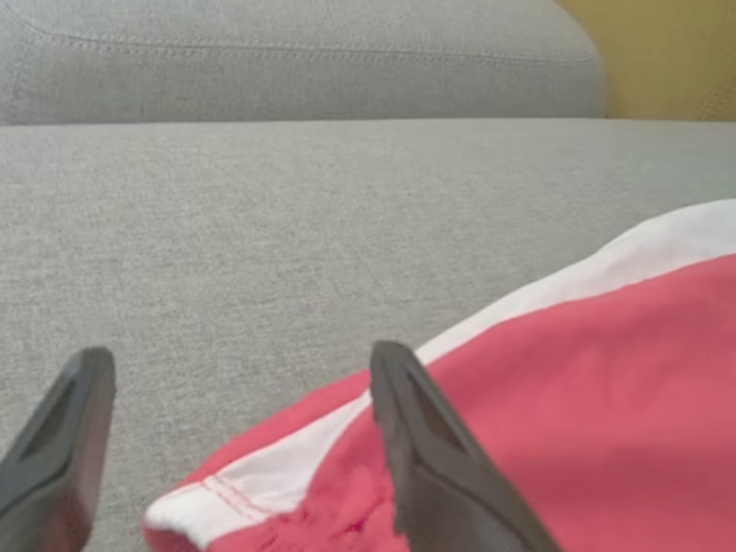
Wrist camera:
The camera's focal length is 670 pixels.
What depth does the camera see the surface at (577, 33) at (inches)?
approx. 26.1 inches
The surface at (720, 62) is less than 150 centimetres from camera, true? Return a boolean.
true
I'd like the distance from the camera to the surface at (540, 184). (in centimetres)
approx. 32.2 centimetres
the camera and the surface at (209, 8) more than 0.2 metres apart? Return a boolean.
true
